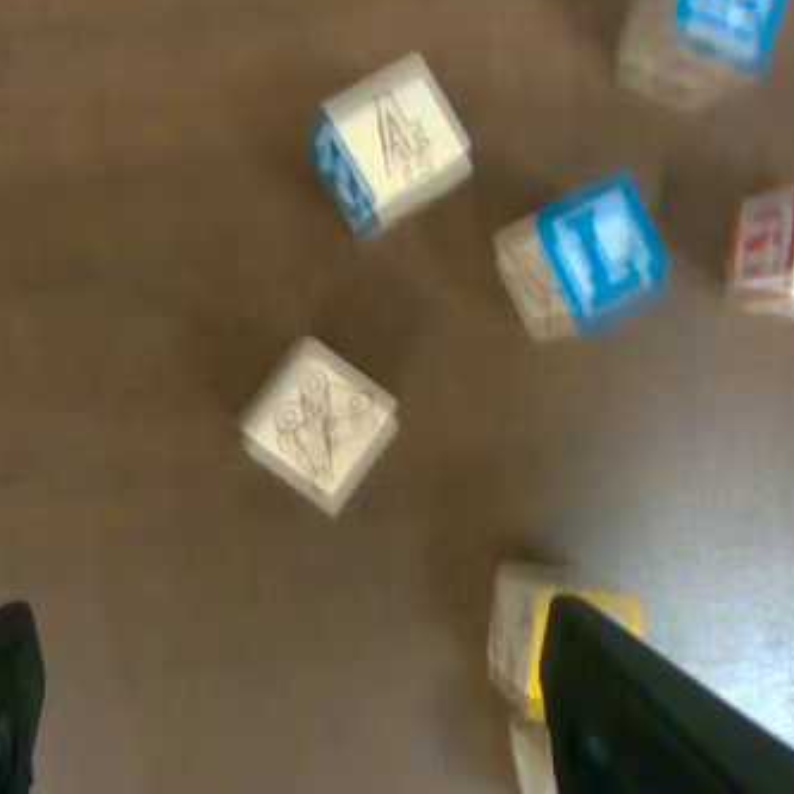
Prompt: Quick check: if the gripper pushes 0.09 m straight ahead, do the fingertips go beyond the butterfly block near <387, 139>?
Response: no

Prompt: The butterfly block near <387, 139> right of hand?
Response: yes

